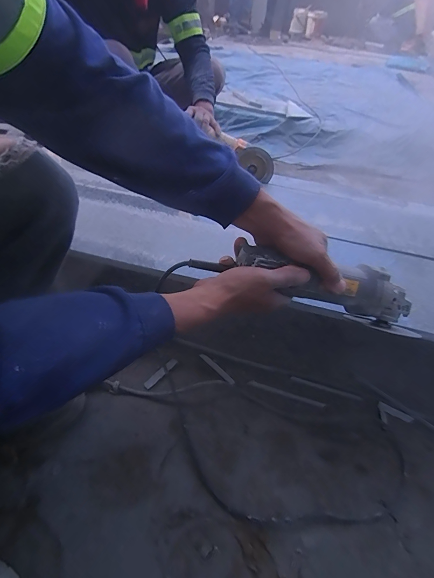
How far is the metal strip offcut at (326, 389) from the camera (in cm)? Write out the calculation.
Edges: (290, 378), (362, 400)
Real size ≈ 15.4 cm
Apparent size = √((362 - 290)² + (400 - 378)²) = 75 px
Focal length ≈ 310 px
Distance = focal length · real size / apparent size = 310 · 15.4 / 75 = 63.7 cm
